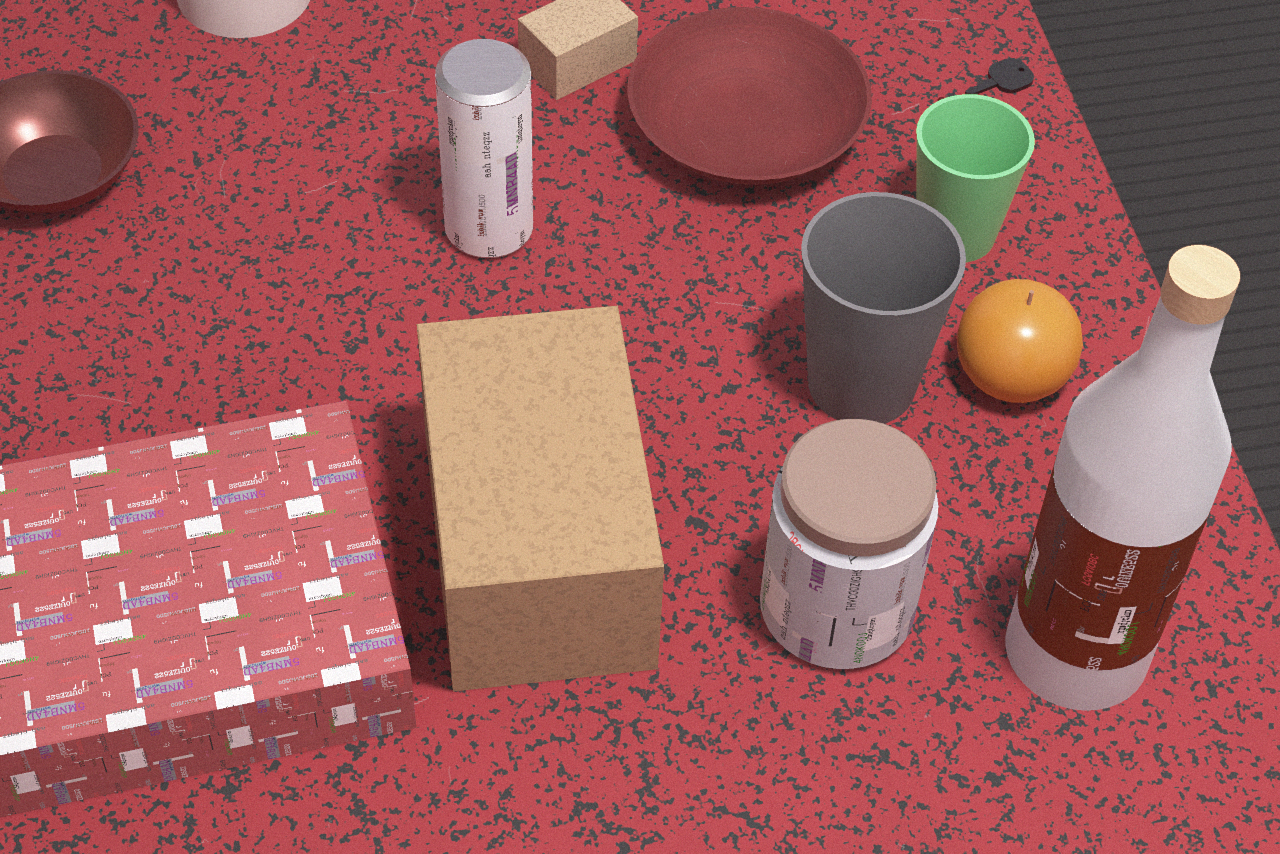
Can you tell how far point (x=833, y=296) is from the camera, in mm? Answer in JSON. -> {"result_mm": 1200}
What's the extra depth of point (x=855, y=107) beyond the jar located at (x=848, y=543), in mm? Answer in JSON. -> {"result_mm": 307}
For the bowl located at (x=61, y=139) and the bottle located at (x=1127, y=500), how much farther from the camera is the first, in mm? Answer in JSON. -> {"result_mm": 367}
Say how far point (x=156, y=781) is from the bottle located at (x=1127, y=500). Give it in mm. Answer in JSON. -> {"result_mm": 495}
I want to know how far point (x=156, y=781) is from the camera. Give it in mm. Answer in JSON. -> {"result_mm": 1140}
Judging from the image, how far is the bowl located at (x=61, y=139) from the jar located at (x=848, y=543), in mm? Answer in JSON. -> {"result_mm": 595}
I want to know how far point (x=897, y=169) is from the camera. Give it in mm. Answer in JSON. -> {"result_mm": 1413}
